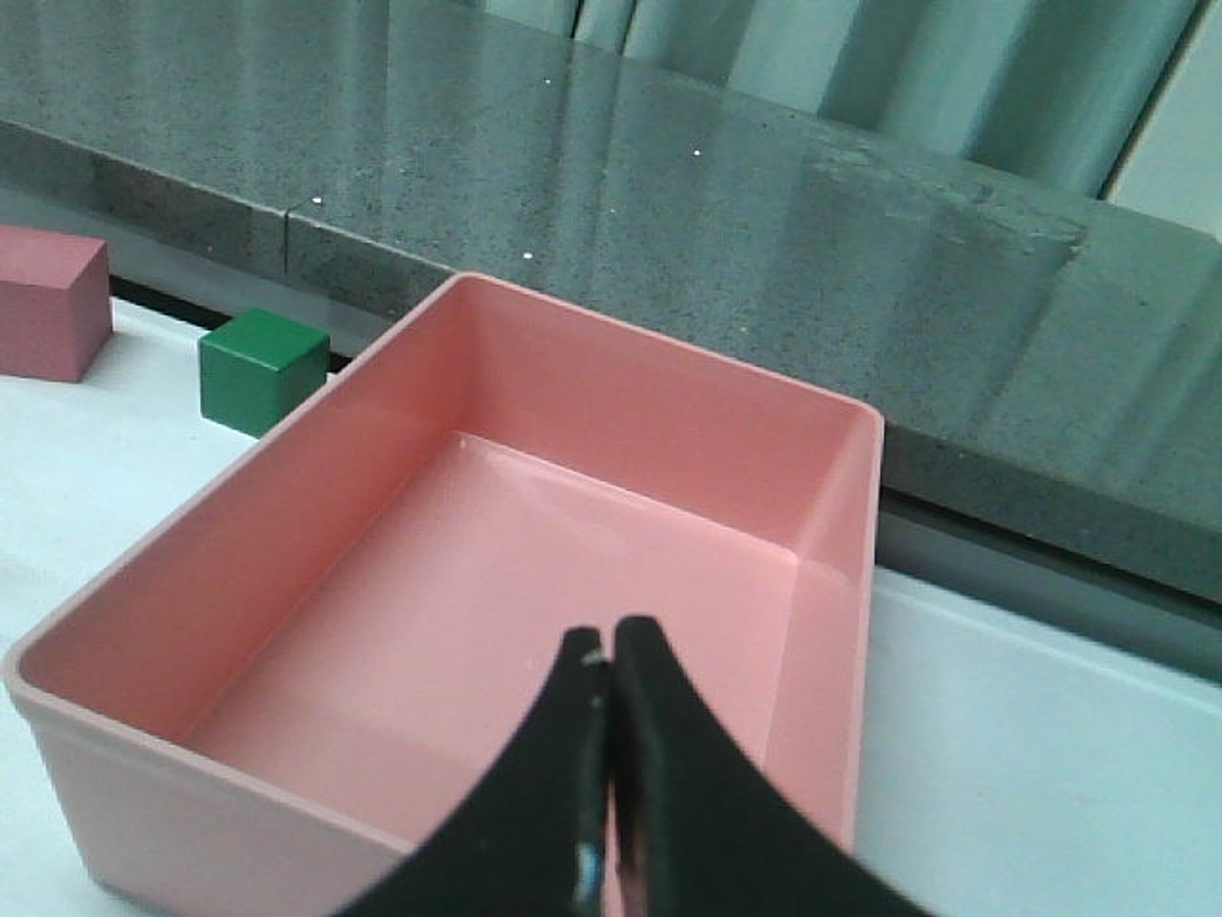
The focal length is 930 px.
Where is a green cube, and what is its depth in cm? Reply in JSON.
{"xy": [260, 362], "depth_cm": 48.3}
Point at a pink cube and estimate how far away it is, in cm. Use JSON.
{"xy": [58, 325], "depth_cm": 49.4}
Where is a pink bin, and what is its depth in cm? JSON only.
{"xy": [273, 696], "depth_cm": 37.3}
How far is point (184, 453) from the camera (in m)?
0.490
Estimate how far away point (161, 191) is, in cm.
53.5
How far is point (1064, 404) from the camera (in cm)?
54.8
